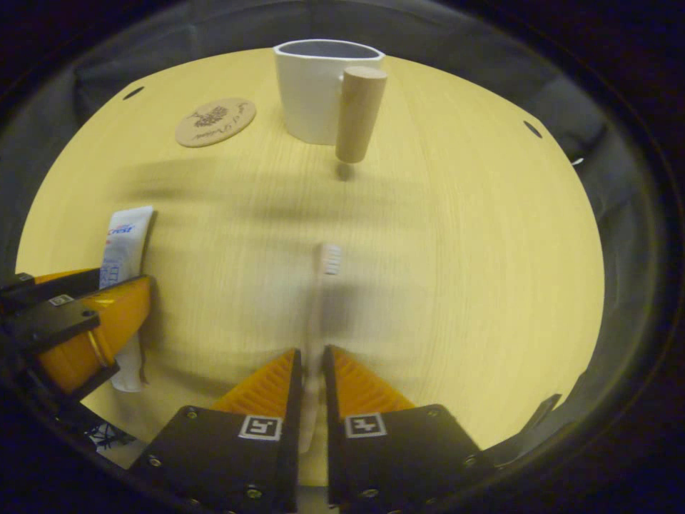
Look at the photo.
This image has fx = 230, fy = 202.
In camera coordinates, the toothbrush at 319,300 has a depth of 147 millimetres.
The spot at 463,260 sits 171 millimetres from the camera.
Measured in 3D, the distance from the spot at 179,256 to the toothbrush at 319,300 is 112 millimetres.
